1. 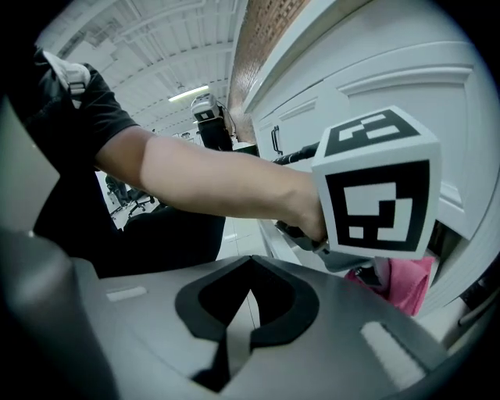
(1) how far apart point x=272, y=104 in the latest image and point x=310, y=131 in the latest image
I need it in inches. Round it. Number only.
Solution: 9
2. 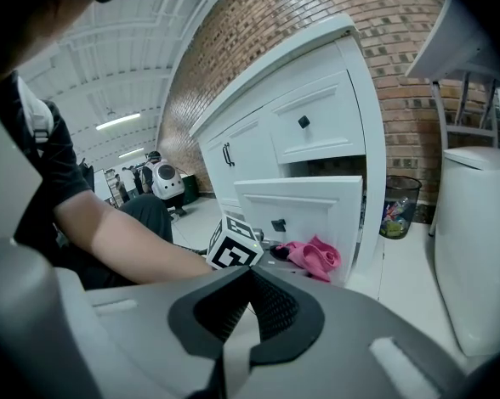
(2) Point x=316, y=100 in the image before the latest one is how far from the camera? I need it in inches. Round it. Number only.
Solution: 8
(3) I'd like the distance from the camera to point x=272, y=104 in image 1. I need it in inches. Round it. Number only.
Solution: 16
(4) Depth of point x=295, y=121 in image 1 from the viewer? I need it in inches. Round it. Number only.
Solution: 13
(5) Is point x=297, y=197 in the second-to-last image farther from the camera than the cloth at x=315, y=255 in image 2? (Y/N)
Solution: N.
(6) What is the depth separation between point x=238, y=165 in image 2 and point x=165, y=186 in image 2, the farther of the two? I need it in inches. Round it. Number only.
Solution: 28
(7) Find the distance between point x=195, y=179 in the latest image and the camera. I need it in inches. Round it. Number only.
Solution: 102
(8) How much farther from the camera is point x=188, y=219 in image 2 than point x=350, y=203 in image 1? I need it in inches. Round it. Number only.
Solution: 58
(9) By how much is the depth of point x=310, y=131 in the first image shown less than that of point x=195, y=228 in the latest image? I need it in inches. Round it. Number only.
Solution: 37
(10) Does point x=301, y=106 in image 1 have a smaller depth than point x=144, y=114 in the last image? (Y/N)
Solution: Y.
